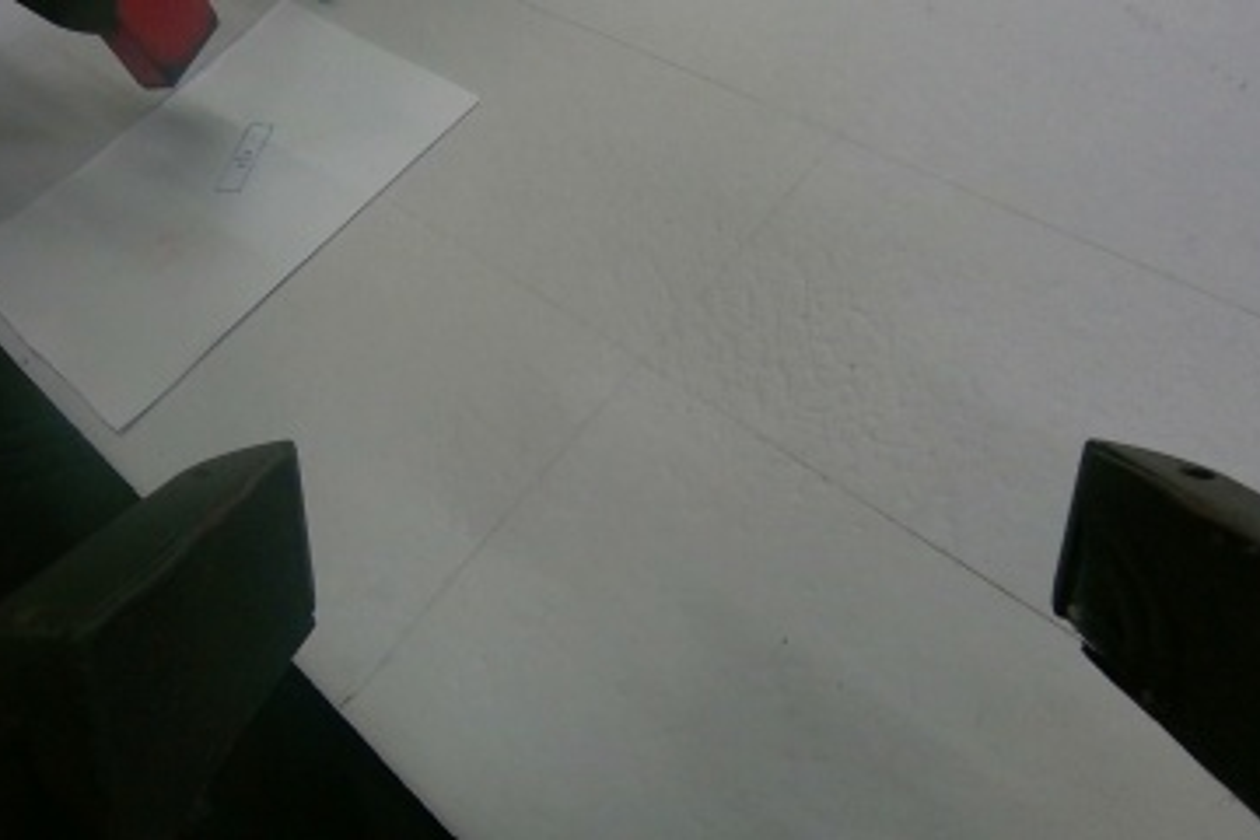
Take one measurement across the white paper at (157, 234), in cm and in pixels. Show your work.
Physical span ≈ 14.7 cm
Edge pixels: (35, 348), (363, 43)
Span in the image = √((363 − 35)² + (348 − 43)²) = 448 px
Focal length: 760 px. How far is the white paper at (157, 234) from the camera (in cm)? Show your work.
Distance = focal length × physical span ÷ span in the image = 760 × 14.7 ÷ 448 = 24.9 cm
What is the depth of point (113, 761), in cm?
5.7
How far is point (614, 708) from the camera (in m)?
0.160
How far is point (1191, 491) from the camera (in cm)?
7.4
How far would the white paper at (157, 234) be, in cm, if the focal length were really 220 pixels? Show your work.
Distance = focal length × physical span ÷ span in the image = 220 × 14.7 ÷ 448 = 7.2 cm
